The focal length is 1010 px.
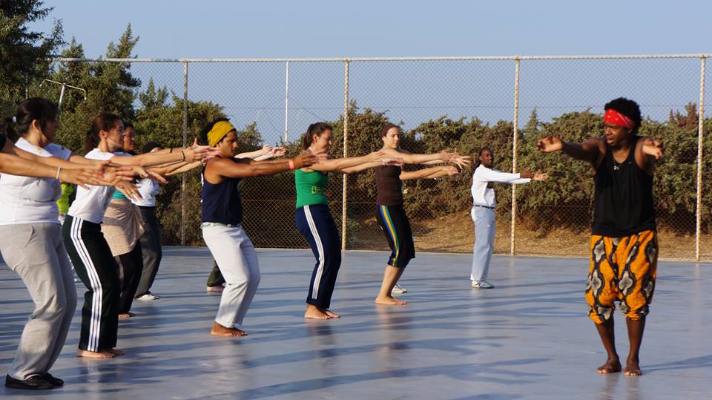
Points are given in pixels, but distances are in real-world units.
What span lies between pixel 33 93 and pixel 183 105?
3.87m

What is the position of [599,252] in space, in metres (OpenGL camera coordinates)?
(1.58, -0.34, -6.56)

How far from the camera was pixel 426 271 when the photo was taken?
47.8 ft

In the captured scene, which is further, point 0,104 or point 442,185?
point 442,185

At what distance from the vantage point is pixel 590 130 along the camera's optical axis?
22.1m

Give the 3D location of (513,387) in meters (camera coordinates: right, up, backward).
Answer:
(0.94, -1.12, -6.02)

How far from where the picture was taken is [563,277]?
45.6ft

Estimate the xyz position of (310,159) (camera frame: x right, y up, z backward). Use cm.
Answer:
(-29, 26, -651)

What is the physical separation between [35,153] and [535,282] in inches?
331

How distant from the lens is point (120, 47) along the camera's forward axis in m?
29.2

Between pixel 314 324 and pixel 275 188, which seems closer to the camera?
pixel 314 324

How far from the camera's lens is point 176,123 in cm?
2056

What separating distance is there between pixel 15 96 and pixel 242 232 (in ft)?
44.9

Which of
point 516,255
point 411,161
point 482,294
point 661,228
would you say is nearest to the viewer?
point 411,161

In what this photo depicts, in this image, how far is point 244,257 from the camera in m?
7.98

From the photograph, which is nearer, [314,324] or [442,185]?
[314,324]

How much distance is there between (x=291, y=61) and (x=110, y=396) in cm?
1337

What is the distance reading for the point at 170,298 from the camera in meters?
10.7

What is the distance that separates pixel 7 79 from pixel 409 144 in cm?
829

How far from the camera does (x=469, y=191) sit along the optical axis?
22328 mm

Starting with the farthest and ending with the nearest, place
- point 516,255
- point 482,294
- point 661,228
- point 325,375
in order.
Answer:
point 661,228 > point 516,255 > point 482,294 > point 325,375

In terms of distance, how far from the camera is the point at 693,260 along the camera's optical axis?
17266 mm

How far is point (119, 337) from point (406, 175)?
13.0 feet
